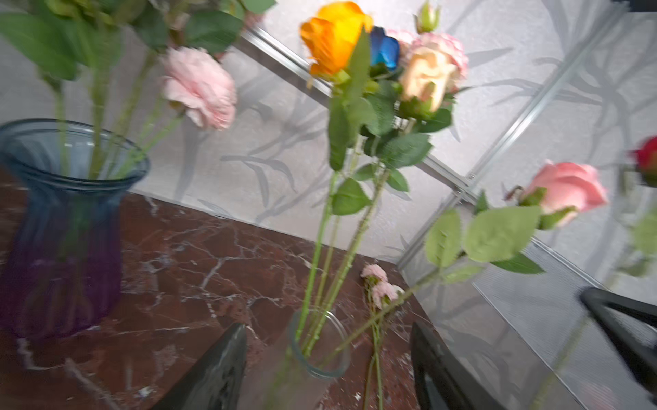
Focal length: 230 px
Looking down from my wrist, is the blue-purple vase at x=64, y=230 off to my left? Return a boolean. True
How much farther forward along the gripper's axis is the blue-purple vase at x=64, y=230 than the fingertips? That'd be 13.0 centimetres.
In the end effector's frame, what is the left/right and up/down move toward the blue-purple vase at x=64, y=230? Move 25.2 centimetres left and 3.3 centimetres down.
